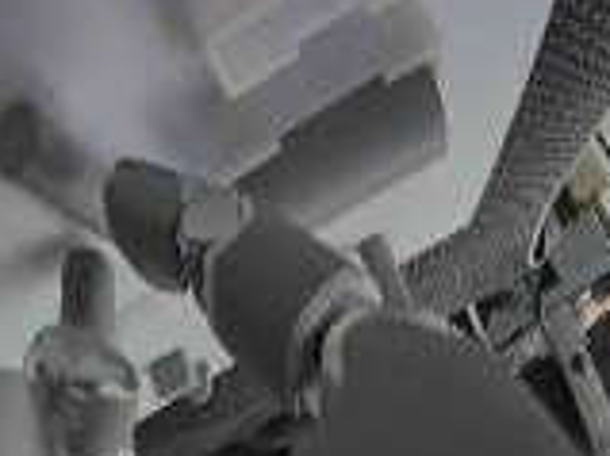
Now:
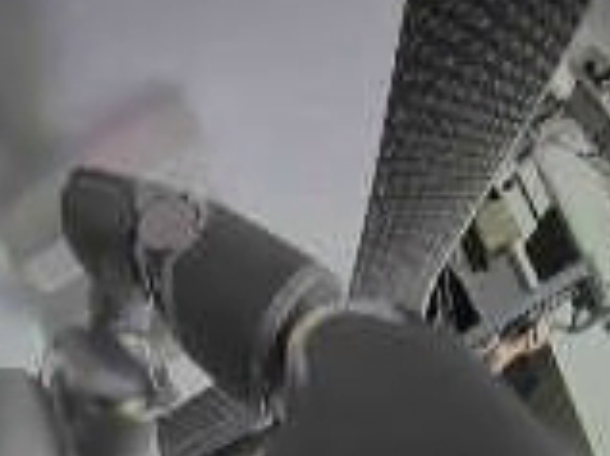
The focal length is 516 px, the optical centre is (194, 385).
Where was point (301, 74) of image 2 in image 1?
out of view
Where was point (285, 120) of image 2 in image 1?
[472, 6]
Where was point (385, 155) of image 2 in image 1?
[535, 62]
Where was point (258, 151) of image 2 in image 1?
[446, 36]
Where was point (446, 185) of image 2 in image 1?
[576, 106]
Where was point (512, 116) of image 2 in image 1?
out of view
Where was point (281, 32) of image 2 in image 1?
out of view
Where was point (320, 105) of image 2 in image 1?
out of view
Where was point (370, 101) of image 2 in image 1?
out of view
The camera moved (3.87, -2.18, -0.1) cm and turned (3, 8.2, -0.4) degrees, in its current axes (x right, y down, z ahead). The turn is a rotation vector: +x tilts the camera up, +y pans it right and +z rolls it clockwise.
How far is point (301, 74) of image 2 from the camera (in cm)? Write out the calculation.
Same point in image 1: out of view, so can't triangulate
Depth by eye ≈ 12.8 cm
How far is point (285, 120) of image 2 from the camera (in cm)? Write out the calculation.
Same point in image 1: (472, 6)
Lens distortion: too large to triangulate
Depth by eye ≈ 14.4 cm
